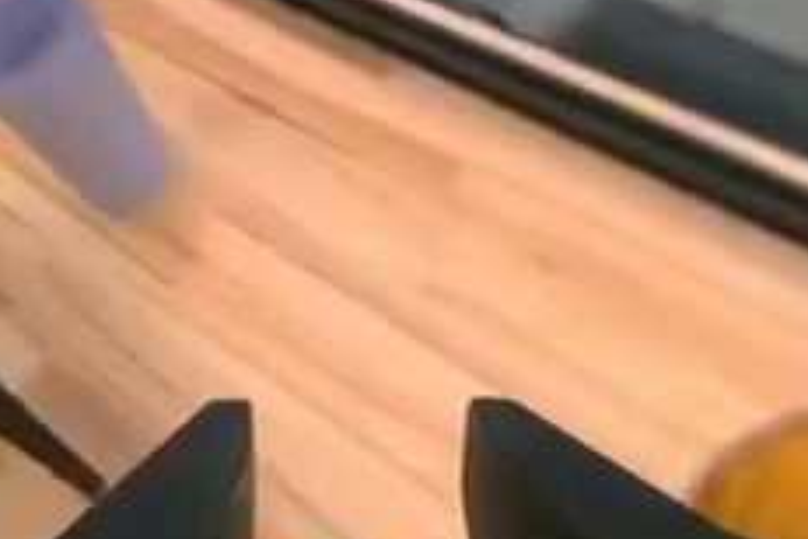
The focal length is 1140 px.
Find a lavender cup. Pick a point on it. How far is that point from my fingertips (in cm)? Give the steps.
Where the fingertips would meet: at (376, 441), depth ≈ 10.9 cm
Lavender cup: at (33, 54), depth ≈ 58.7 cm
Forward = object depth - fingertip depth = 58.7 - 10.9 = 47.8 cm
Right of the fingertips ≈ -13.2 cm
Down from the fingertips ≈ -11.9 cm
Total distance = √(forward² + right² + down²) = √(47.8² + (-13.2)² + (-11.9)²) = 51.0 cm
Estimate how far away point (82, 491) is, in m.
0.547
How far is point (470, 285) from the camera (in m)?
0.551
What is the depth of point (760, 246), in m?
0.511
